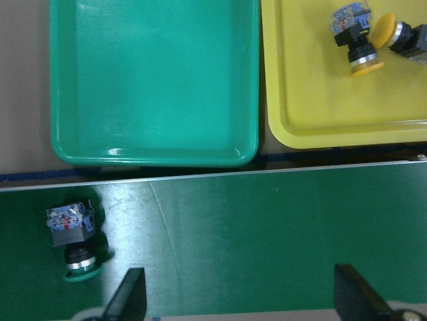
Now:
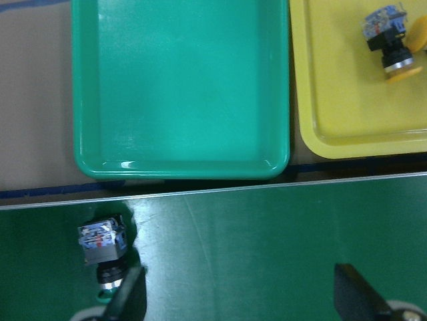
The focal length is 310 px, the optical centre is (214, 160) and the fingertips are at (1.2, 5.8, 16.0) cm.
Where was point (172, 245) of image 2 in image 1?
[138, 228]
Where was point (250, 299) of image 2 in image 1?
[212, 280]
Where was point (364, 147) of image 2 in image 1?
[330, 138]
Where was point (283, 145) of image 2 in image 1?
[252, 135]
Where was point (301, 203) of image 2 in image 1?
[260, 190]
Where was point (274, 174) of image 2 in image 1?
[243, 163]
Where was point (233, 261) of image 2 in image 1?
[196, 245]
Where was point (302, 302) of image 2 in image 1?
[260, 284]
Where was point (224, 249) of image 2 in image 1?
[188, 233]
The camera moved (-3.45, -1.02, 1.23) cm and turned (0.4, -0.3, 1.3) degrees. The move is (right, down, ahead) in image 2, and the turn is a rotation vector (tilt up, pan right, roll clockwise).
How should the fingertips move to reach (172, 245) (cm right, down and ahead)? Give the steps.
Match in image 1: (138, 228)
Lens distortion: small
Without the rotation = (138, 228) rotated by (-0.4, 0.3, -1.3) degrees = (141, 232)
Shift in x = 141 - 172 = -31 px
Pixels from centre = 141 - 214 = -73 px
Depth = (focal length * move right - pixels from centre * move ahead) / shift = (310 * (-3.45) - (-73) * 1.23) / (-31) = (-1069.5 - (-89.79)) / (-31) = -979.71 / (-31) = 31.6 cm
Right of the camera = (x - centre x) * depth / focal length = (172 - 214) * 31.6 / 310 = -4.3 cm
Down from the camera = (y - centre y) * depth / focal length = (245 - 160) * 31.6 / 310 = 8.7 cm
From the fingertips = (right, down, depth) - fingertips = (-4.3, 8.7, 31.6) - (1.2, 5.8, 16.0) = (-5.5, 2.9, 15.6) cm
Between the fingers? no
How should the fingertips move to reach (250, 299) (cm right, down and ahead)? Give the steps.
Match in image 1: (212, 280)
Lens distortion: small
Without the rotation = (212, 280) rotated by (-0.4, 0.3, -1.3) degrees = (216, 282)
Shift in x = 216 - 250 = -34 px
Pixels from centre = 216 - 214 = 2 px
Depth = (focal length * move right - pixels from centre * move ahead) / shift = (310 * (-3.45) - 2 * 1.23) / (-34) = (-1069.5 - 2.46) / (-34) = -1071.96 / (-34) = 31.5 cm
Right of the camera = (x - centre x) * depth / focal length = (250 - 214) * 31.5 / 310 = 3.7 cm
Down from the camera = (y - centre y) * depth / focal length = (299 - 160) * 31.5 / 310 = 14.1 cm
From the fingertips = (right, down, depth) - fingertips = (3.7, 14.1, 31.5) - (1.2, 5.8, 16.0) = (2.5, 8.3, 15.5) cm
Between the fingers? no
